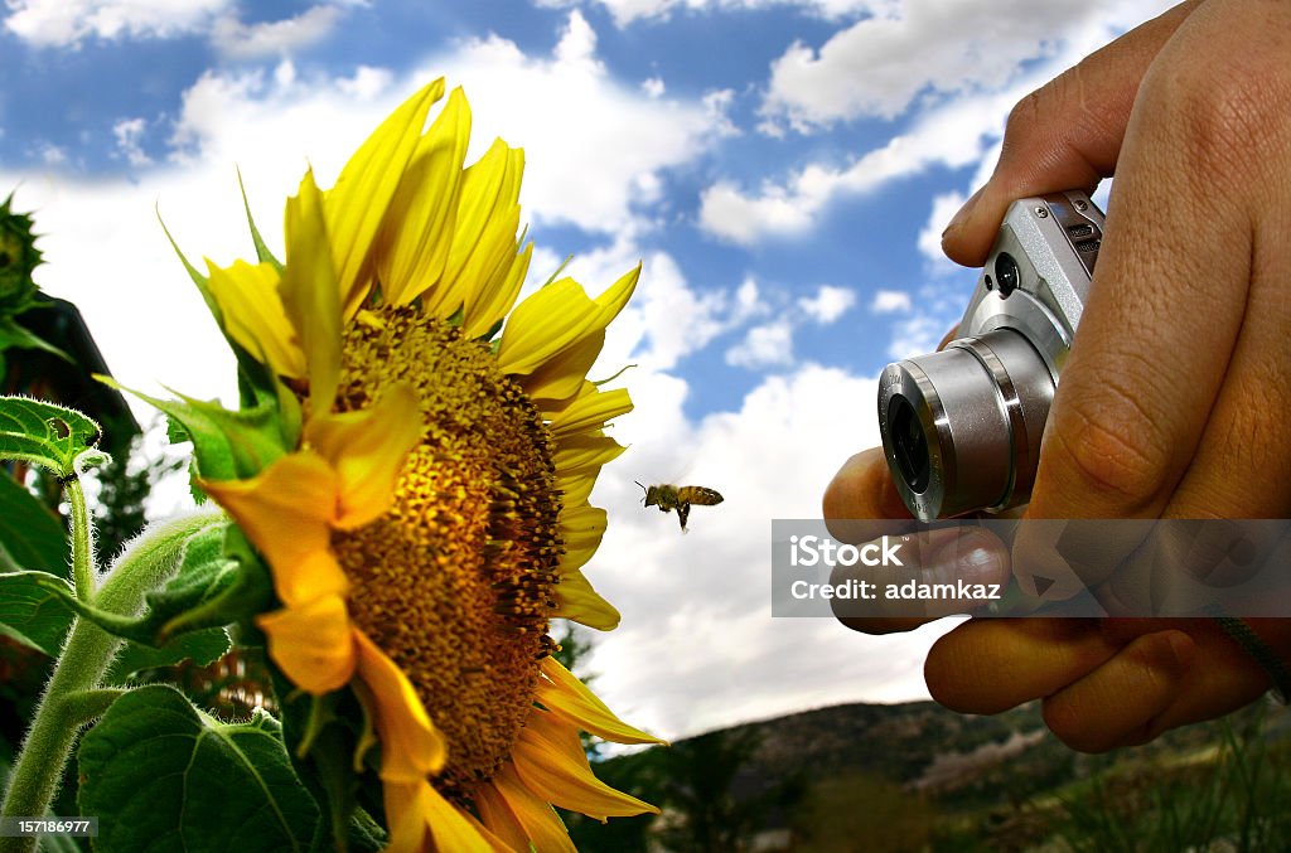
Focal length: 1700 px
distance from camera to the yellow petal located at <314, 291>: 342 millimeters
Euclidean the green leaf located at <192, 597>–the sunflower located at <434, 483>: 59 millimeters
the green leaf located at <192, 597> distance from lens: 335 millimeters
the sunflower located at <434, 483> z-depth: 368 millimeters
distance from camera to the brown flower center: 370 millimeters
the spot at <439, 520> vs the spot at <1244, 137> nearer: the spot at <439, 520>
